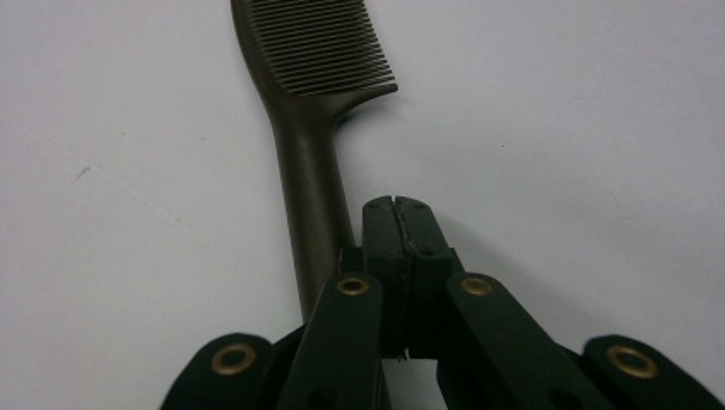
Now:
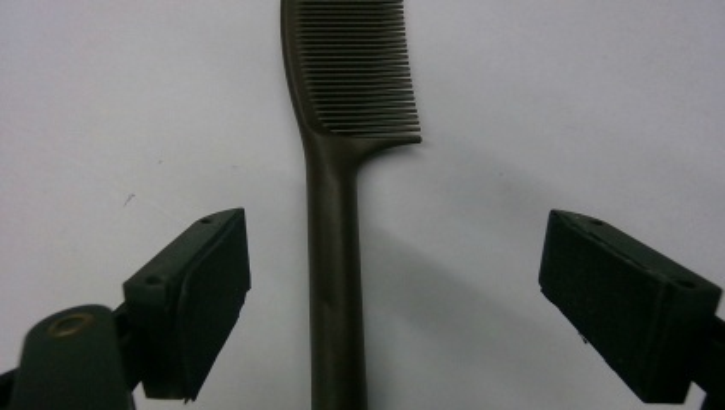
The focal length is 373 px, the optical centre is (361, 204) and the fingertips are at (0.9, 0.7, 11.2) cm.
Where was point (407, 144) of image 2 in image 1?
[383, 96]
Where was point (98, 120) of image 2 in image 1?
[63, 93]
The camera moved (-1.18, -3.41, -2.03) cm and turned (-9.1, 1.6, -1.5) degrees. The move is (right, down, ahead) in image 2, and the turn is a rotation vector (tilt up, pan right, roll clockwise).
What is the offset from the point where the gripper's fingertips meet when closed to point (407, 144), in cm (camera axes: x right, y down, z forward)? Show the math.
In image 1: (383, 96)
Lens distortion: small
Corrected for the turn = (383, 96) rotated by (9.1, -1.6, 1.5) degrees = (377, 29)
Parallax in y = 29 - 144 = -115 px
Pixels from centre = 29 - 204 = -175 px
Depth = (focal length * move down - pixels from centre * move ahead) / parallax = (373 * (-3.41) - (-175) * (-2.03)) / (-115) = (-1271.93 - 355.25) / (-115) = -1627.18 / (-115) = 14.1 cm
Right of the camera = (x - centre x) * depth / focal length = (407 - 361) * 14.1 / 373 = 1.7 cm
Down from the camera = (y - centre y) * depth / focal length = (144 - 204) * 14.1 / 373 = -2.3 cm
Offset = (right, down, depth) - fingertips = (1.7, -2.3, 14.1) - (0.9, 0.7, 11.2) = (0.8, -3.0, 2.9) cm
Would the fingertips close on that exact spot? no
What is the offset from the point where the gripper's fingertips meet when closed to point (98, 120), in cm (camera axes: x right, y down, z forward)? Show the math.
In image 1: (63, 93)
Lens distortion: small
Corrected for the turn = (63, 93) rotated by (9.1, -1.6, 1.5) degrees = (29, 12)
Parallax in y = 12 - 120 = -108 px
Pixels from centre = 12 - 204 = -192 px
Depth = (focal length * move down - pixels from centre * move ahead) / parallax = (373 * (-3.41) - (-192) * (-2.03)) / (-108) = (-1271.93 - 389.76) / (-108) = -1661.69 / (-108) = 15.4 cm
Right of the camera = (x - centre x) * depth / focal length = (98 - 361) * 15.4 / 373 = -10.9 cm
Down from the camera = (y - centre y) * depth / focal length = (120 - 204) * 15.4 / 373 = -3.5 cm
Offset = (right, down, depth) - fingertips = (-10.9, -3.5, 15.4) - (0.9, 0.7, 11.2) = (-11.8, -4.2, 4.2) cm
Would the fingertips close on that exact spot? no
